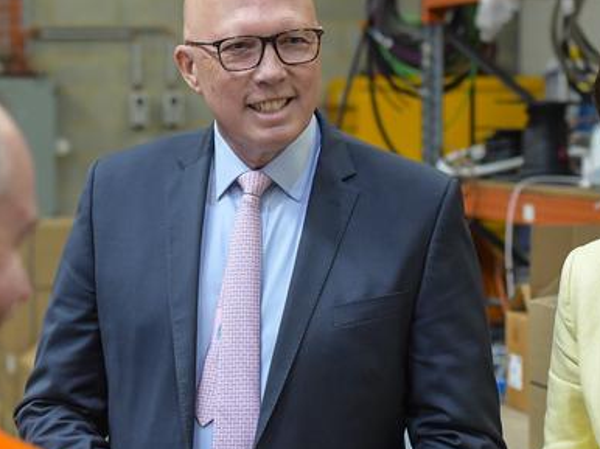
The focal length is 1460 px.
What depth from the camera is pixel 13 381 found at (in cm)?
475

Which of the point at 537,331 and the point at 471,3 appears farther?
the point at 471,3

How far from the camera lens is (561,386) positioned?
74.3 inches

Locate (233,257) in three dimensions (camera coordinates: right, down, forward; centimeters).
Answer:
(-8, 4, 186)

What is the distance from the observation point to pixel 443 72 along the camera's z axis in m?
4.60

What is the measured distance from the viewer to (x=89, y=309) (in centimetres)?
192

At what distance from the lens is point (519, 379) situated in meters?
3.59

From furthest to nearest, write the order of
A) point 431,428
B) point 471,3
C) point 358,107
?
point 358,107 → point 471,3 → point 431,428

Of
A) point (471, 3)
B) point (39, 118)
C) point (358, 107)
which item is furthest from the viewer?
point (39, 118)

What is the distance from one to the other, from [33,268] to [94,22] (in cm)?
218

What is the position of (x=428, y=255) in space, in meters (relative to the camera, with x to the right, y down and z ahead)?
(0.16, 0.04, 1.86)

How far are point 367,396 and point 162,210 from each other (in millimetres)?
370

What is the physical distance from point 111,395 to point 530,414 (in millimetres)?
1376

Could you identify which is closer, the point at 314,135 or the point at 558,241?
the point at 314,135

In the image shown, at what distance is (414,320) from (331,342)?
0.38 feet

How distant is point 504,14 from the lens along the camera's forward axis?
3.93 metres

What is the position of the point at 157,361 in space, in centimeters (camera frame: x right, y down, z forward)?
(-18, 17, 184)

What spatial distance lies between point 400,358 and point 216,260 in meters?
0.27

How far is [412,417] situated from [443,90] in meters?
2.82

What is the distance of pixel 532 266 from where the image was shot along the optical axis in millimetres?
3164

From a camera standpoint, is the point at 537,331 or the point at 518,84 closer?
the point at 537,331

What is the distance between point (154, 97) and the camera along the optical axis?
21.4 feet

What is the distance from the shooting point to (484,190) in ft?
13.3
